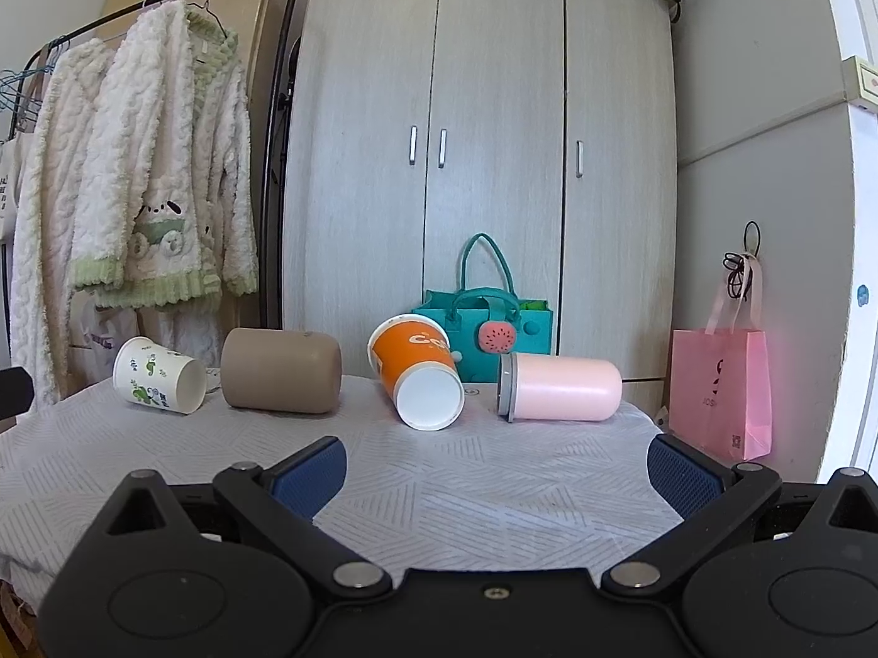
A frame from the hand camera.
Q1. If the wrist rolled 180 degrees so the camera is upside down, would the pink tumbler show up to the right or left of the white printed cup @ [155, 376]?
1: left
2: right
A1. 1

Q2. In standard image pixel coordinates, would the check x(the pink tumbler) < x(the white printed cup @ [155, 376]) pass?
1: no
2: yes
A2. 1

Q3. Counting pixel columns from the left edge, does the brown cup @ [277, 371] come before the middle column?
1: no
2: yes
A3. 2

